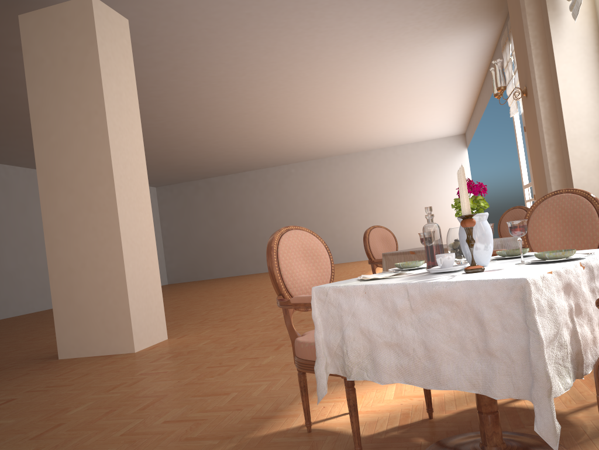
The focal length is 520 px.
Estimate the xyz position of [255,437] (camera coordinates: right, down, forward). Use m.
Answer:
(-0.20, 0.93, 2.34)

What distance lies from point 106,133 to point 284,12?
322 cm

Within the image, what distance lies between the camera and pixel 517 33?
15.5 feet

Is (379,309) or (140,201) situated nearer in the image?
(379,309)

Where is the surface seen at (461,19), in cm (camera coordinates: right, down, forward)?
(254, -330, 810)

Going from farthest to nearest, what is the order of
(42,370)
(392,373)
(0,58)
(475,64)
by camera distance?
1. (475,64)
2. (0,58)
3. (42,370)
4. (392,373)

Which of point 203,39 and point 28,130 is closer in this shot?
point 203,39

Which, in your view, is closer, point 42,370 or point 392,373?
point 392,373

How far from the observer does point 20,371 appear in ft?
16.1

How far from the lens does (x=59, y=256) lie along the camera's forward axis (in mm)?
5337

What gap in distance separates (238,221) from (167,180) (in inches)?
123

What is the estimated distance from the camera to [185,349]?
4927 mm

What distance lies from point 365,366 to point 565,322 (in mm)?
603

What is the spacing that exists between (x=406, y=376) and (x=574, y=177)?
3.36 metres

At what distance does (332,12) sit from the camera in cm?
723

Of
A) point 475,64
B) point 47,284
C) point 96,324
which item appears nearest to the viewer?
point 96,324

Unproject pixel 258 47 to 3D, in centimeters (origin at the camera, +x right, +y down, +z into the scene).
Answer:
(-65, -288, 813)

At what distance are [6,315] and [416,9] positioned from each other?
11983mm

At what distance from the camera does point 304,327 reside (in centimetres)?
532

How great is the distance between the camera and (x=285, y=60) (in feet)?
29.0

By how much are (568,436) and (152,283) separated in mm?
4508

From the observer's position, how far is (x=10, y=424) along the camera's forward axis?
122 inches

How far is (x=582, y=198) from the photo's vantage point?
7.73ft
